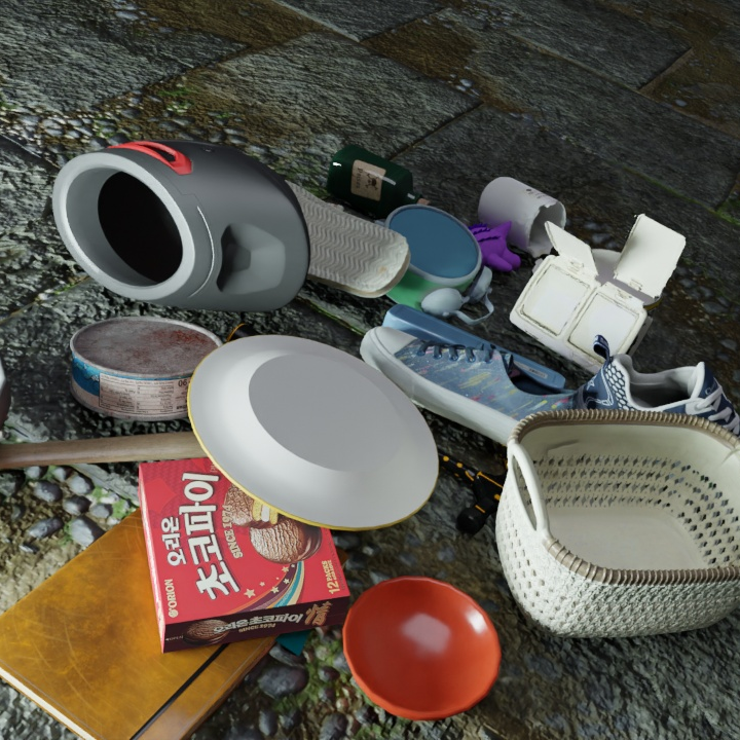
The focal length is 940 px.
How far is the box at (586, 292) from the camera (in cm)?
104.0
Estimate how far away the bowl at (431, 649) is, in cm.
72.1
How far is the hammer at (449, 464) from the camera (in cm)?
91.0
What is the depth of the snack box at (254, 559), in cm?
73.6
